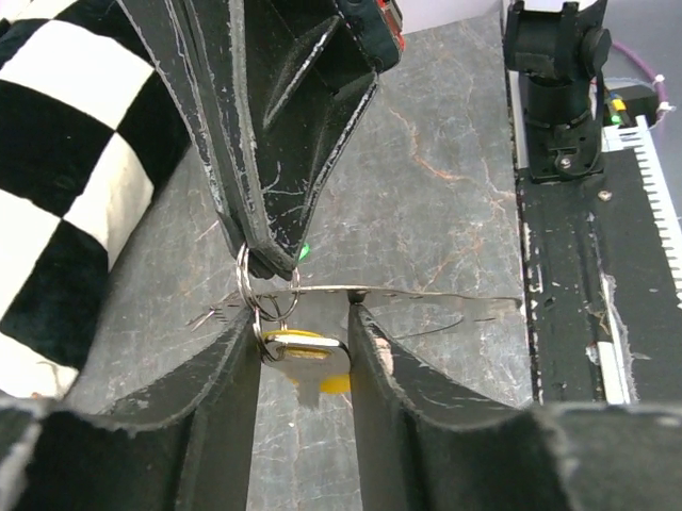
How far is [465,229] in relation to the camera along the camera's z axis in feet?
1.66

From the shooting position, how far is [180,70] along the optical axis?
11.5cm

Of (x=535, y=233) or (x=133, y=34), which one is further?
(x=133, y=34)

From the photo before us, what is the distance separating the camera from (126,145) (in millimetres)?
617

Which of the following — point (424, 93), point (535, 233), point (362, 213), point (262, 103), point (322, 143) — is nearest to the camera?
point (262, 103)

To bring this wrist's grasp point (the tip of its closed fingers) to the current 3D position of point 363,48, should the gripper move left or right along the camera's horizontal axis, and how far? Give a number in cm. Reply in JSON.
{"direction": "right", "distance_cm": 2.0}

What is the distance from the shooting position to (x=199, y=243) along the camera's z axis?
2.046 feet

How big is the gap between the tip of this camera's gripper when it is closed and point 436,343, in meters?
0.32

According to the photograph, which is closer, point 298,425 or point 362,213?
point 298,425

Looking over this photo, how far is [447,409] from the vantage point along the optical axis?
7.1 cm

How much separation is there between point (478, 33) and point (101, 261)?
62.8 cm

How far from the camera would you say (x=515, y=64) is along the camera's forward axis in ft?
1.55

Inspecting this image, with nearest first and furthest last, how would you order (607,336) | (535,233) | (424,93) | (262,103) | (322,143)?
(262,103)
(322,143)
(607,336)
(535,233)
(424,93)

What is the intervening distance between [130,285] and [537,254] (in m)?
0.51

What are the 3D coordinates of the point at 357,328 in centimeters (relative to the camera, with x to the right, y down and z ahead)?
(0.4, 1.9, 12.0)

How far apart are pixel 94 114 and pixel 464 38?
1.784ft

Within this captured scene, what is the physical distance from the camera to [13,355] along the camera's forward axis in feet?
1.65

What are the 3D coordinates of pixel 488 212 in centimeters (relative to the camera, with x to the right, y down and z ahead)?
(15.8, -4.6, 50.9)

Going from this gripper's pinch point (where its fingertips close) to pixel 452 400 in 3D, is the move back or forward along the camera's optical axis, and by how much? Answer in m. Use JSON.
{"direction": "back", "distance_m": 0.073}

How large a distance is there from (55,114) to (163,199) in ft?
0.63

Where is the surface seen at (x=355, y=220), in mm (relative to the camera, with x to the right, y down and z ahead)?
(16, -42, 559)

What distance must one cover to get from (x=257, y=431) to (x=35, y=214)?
1.176ft

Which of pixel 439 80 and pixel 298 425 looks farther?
pixel 439 80

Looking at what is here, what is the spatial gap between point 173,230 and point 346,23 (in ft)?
1.89

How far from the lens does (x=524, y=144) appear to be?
1.795ft

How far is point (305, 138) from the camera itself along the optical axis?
132 millimetres

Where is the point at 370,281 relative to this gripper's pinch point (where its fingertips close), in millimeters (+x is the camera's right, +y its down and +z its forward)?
(43, 9, 354)
